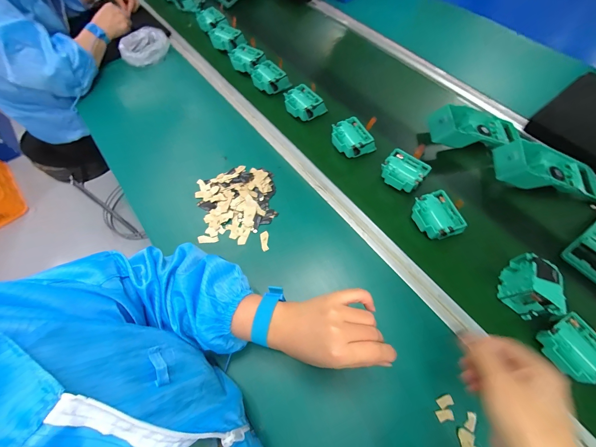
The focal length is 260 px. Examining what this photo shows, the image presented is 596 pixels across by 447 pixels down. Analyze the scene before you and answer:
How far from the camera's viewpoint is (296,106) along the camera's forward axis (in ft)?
1.891

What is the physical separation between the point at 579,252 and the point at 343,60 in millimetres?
715

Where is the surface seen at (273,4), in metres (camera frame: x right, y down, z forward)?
(-0.079, -0.719, 0.865)

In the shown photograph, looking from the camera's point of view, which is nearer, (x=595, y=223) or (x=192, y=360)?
(x=192, y=360)

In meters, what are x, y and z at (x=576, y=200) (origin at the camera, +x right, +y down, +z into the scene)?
(0.513, -0.043, 0.485)

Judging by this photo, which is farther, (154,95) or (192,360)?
(154,95)

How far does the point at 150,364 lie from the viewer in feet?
0.874

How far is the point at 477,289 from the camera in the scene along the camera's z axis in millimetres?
432

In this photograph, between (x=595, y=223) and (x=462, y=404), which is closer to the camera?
(x=462, y=404)

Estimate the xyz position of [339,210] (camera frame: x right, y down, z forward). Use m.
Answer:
(0.078, -0.024, 0.492)

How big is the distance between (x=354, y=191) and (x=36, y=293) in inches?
19.29

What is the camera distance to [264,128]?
598mm

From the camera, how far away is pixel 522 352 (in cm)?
25.2

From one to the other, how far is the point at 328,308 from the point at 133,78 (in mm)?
809

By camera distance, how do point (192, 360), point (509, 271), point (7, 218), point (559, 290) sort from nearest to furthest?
point (192, 360) → point (559, 290) → point (509, 271) → point (7, 218)

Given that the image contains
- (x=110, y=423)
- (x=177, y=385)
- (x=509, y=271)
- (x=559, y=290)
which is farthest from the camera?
(x=509, y=271)

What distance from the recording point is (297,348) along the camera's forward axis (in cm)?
29.6

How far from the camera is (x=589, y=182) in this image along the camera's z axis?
1.636 feet

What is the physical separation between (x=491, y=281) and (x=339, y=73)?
66.5 cm

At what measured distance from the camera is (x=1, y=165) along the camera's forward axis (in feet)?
4.685

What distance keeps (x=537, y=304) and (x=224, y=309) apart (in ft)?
1.396

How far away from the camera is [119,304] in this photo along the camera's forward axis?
0.290 metres

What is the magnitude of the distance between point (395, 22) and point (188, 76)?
34.21 inches
